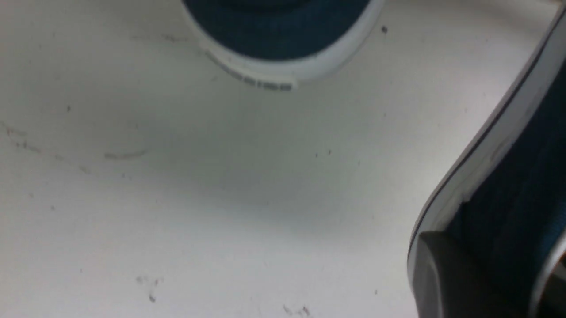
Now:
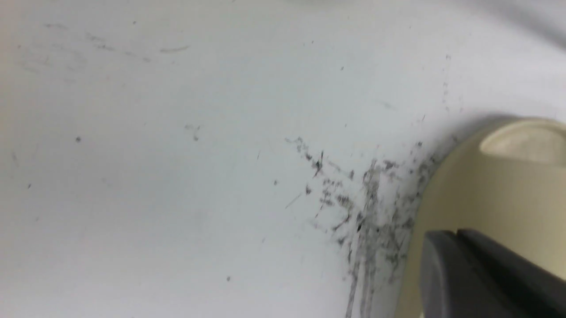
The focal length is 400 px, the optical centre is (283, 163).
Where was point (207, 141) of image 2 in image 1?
[167, 296]
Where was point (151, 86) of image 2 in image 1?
[87, 211]
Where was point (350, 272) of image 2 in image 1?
out of view
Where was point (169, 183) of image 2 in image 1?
out of view
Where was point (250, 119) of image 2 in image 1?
[231, 267]
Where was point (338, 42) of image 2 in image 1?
[363, 157]
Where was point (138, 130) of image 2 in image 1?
[69, 276]
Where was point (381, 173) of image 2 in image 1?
out of view
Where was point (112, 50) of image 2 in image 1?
[30, 156]
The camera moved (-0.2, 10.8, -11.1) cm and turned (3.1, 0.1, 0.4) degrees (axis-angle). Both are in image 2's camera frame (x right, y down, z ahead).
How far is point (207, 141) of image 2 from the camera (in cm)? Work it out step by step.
Match in image 1: (167, 296)
Lens distortion: small
Without the rotation = (167, 296) rotated by (-3.1, -0.1, -0.4) degrees = (165, 321)
Disparity in y = 321 - 141 = 180 px
Pixels from centre = 321 - 163 = 158 px
Depth = (focal length × move down - pixels from centre × move ahead) / disparity = (400 × 10.8 - 158 × (-11.1)) / 180 = (4320 - (-1753.8)) / 180 = 6073.8 / 180 = 33.7 cm
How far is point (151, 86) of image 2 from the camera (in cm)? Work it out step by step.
Match in image 1: (87, 211)
Lens distortion: small
Without the rotation = (87, 211) rotated by (-3.1, -0.1, -0.4) degrees = (85, 235)
Disparity in y = 235 - 86 = 149 px
Pixels from centre = 235 - 163 = 72 px
Depth = (focal length × move down - pixels from centre × move ahead) / disparity = (400 × 10.8 - 72 × (-11.1)) / 149 = (4320 - (-799.2)) / 149 = 5119.2 / 149 = 34.4 cm
